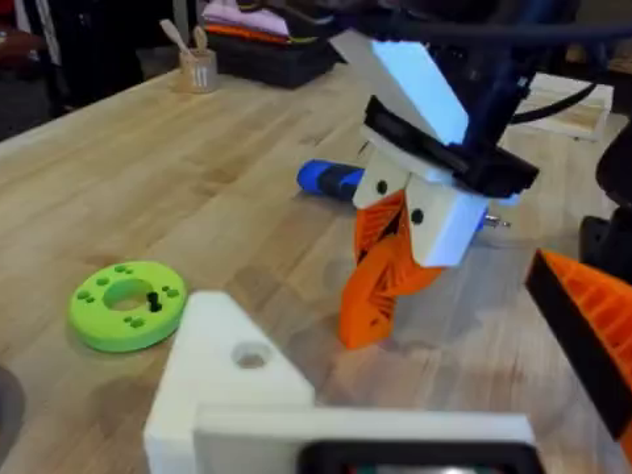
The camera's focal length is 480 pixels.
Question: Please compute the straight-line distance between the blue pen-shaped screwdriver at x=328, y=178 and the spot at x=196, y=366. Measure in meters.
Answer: 0.430 meters

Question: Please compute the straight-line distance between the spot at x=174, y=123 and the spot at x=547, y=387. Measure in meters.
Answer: 0.582 meters

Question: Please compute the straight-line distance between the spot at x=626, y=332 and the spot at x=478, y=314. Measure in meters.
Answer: 0.291 meters

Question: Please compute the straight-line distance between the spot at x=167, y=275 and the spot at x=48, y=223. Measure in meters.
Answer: 0.179 meters

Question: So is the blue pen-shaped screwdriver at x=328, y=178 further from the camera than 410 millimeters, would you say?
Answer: Yep

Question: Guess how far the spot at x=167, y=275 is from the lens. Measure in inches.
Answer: It's roughly 15.7 inches from the lens.

